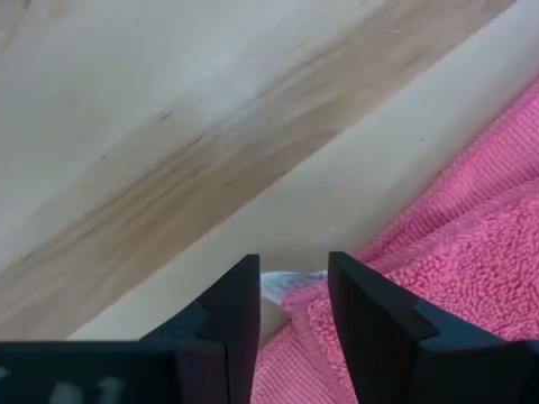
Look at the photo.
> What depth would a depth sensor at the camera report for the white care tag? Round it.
13 cm.
